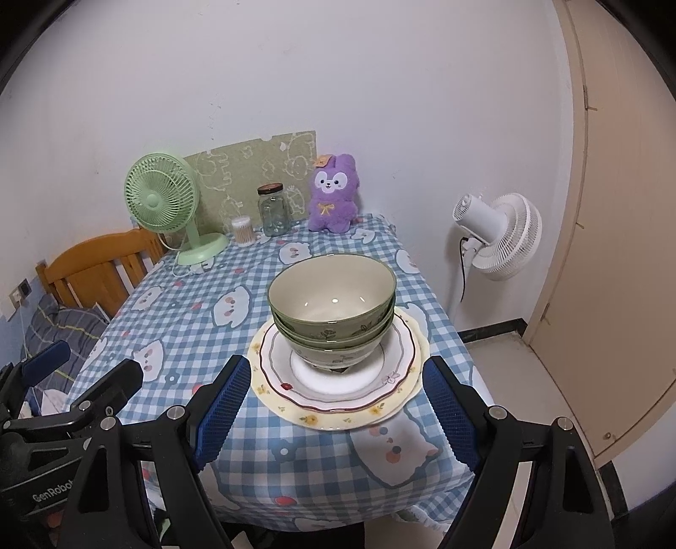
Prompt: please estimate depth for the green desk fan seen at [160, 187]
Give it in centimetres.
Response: 46.4 centimetres or so.

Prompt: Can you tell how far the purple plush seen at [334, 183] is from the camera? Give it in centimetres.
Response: It's roughly 64.4 centimetres from the lens.

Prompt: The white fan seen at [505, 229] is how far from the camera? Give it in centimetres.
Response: Close to 62.6 centimetres.

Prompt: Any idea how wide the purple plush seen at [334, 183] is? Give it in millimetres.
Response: Around 121 millimetres, I'd say.

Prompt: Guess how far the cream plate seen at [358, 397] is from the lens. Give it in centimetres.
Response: Somewhere near 23.8 centimetres.

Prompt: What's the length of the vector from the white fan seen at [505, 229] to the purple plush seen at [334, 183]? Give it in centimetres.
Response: Straight line: 50.8 centimetres.

